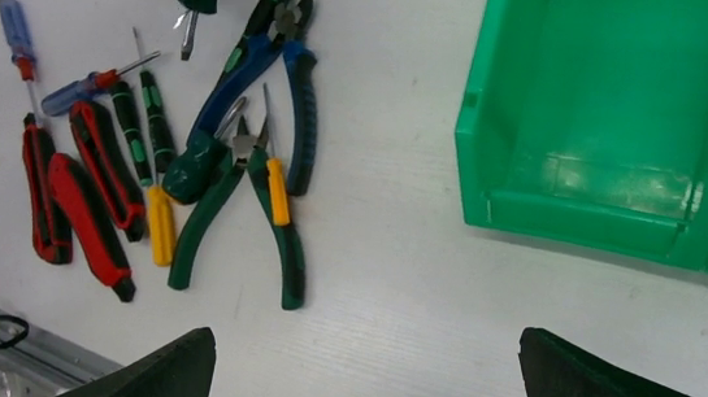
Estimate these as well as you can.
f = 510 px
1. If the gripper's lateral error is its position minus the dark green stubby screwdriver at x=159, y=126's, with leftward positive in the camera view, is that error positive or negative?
negative
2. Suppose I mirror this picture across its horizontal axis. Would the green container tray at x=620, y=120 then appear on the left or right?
right
